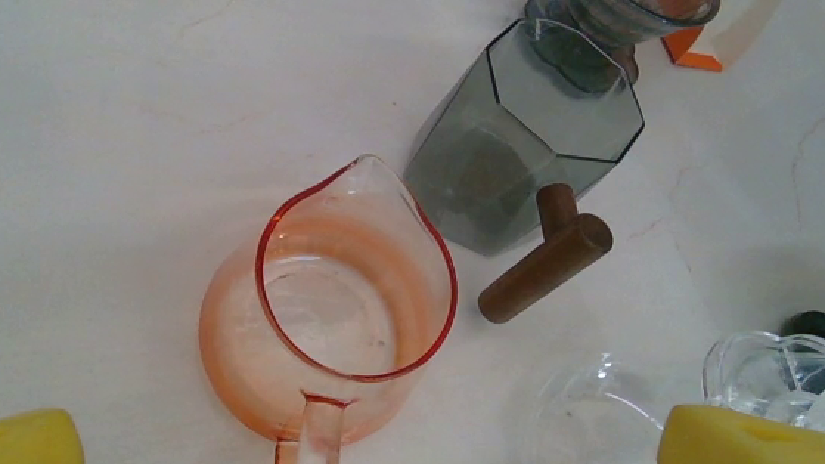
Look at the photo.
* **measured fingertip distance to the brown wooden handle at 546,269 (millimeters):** 177
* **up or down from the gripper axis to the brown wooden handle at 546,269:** down
